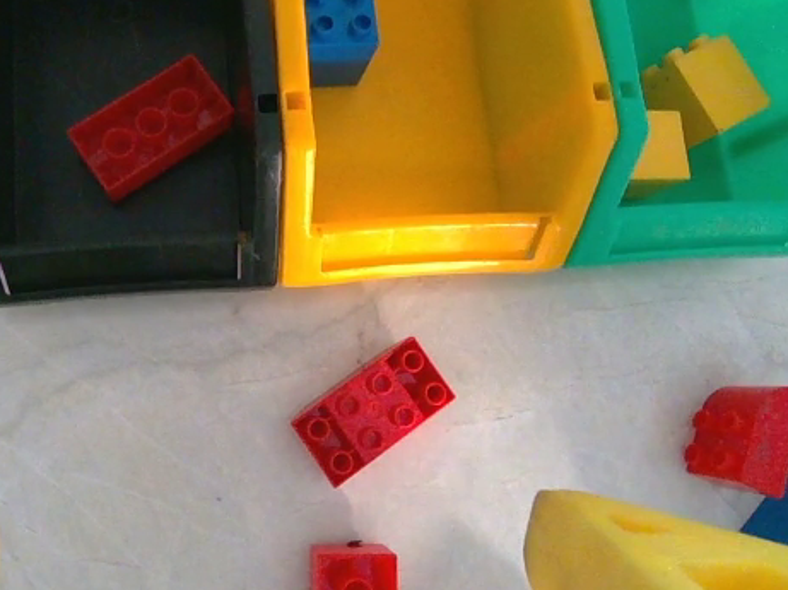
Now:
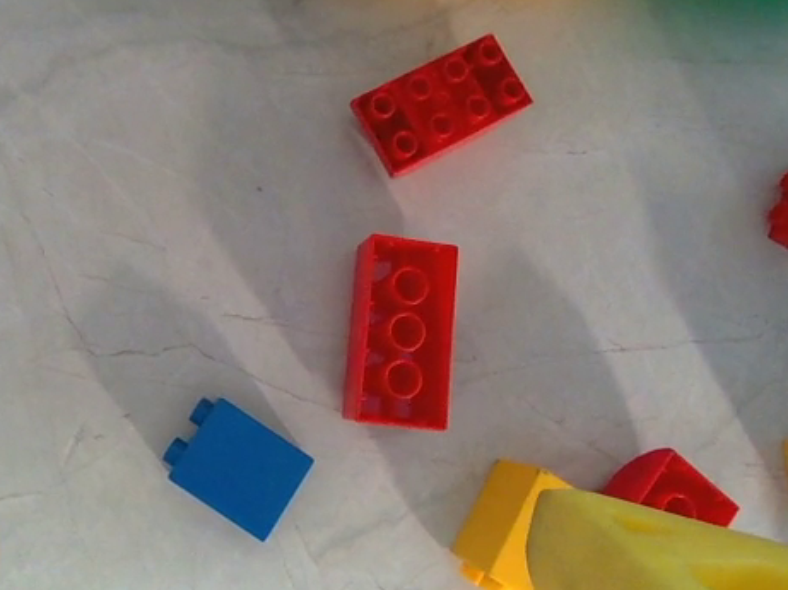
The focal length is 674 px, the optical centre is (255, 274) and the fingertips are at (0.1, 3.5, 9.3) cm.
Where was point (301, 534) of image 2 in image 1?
out of view
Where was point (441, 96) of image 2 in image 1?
[371, 410]
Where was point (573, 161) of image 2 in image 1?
[502, 426]
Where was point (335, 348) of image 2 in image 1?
out of view
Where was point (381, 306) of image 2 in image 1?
out of view
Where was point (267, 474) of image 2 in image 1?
out of view
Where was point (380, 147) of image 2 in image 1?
[320, 462]
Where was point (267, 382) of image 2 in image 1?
out of view
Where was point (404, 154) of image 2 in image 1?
[341, 472]
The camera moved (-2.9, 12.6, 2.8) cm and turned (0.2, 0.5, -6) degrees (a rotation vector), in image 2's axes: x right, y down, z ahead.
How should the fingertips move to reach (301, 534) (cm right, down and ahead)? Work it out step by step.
Same point in image 1: out of view, so can't triangulate
Estimated depth ≈ 23.5 cm
Right of the camera = (x - centre x) * depth / focal length = (301 - 255) * 23.5 / 674 = 1.6 cm
Down from the camera = (y - centre y) * depth / focal length = (534 - 274) * 23.5 / 674 = 9.1 cm
Offset = (right, down, depth) - fingertips = (1.6, 9.1, 23.5) - (0.1, 3.5, 9.3) = (1.5, 5.6, 14.2) cm
Between the fingers? no
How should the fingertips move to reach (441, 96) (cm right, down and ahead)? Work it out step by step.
Same point in image 1: (371, 410)
Lens distortion: small
Without the rotation = (371, 410) rotated by (-0.2, -0.5, 6) degrees = (350, 423)
Shift in y = 423 - 96 = 327 px
Pixels from centre = 423 - 274 = 149 px
Depth = (focal length * move down - pixels from centre * move ahead) / shift = (674 * 12.6 - 149 * 2.8) / 327 = (8492.4 - 417.2) / 327 = 8075.2 / 327 = 24.7 cm
Right of the camera = (x - centre x) * depth / focal length = (441 - 255) * 24.7 / 674 = 6.8 cm
Down from the camera = (y - centre y) * depth / focal length = (96 - 274) * 24.7 / 674 = -6.5 cm
Offset = (right, down, depth) - fingertips = (6.8, -6.5, 24.7) - (0.1, 3.5, 9.3) = (6.7, -10.0, 15.4) cm
Between the fingers? no
